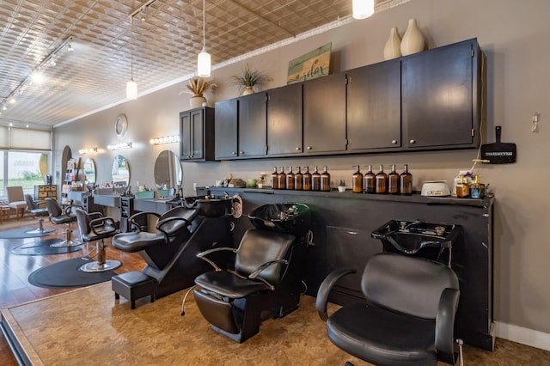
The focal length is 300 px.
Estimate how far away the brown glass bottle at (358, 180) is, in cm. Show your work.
Edge pixels: (357, 164), (357, 193)
Actual size ≈ 28.1 cm
Size in the image = 193 − 164 = 29 px
Depth = focal length × actual size / size in the image = 300 × 28.1 / 29 = 290.7 cm
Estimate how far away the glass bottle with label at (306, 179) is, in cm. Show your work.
Edge pixels: (306, 166), (306, 190)
Actual size ≈ 27.7 cm
Size in the image = 190 − 166 = 24 px
Depth = focal length × actual size / size in the image = 300 × 27.7 / 24 = 346.2 cm
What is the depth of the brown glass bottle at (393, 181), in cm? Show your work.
Edge pixels: (393, 164), (393, 194)
Actual size ≈ 27.8 cm
Size in the image = 194 − 164 = 30 px
Depth = focal length × actual size / size in the image = 300 × 27.8 / 30 = 278.0 cm
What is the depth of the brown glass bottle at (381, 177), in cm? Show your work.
Edge pixels: (381, 164), (381, 193)
Actual size ≈ 27.5 cm
Size in the image = 193 − 164 = 29 px
Depth = focal length × actual size / size in the image = 300 × 27.5 / 29 = 284.5 cm
